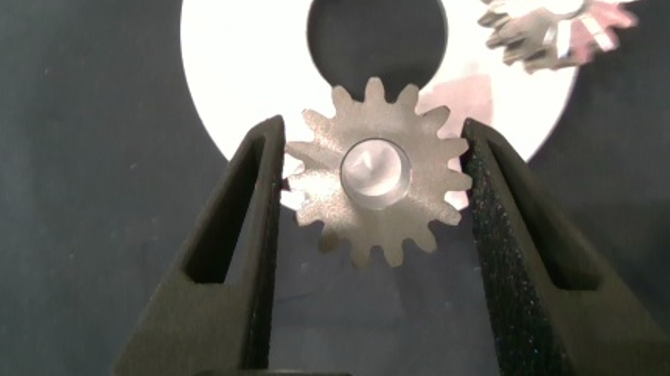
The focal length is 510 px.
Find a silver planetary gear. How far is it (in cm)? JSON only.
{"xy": [376, 181], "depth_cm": 11.3}
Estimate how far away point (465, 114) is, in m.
0.181
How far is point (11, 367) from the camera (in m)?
0.204
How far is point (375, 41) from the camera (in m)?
0.183
